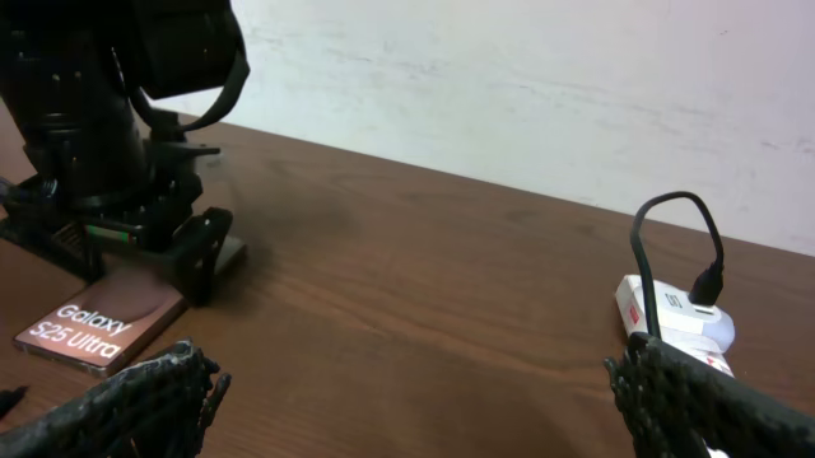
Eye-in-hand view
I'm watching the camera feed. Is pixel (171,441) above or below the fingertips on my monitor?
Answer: below
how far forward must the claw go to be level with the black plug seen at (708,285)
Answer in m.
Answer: 0.191
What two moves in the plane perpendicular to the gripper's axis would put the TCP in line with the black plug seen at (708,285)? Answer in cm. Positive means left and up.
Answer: (-22.8, -9.6)
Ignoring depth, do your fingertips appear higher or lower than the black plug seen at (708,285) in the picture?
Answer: lower
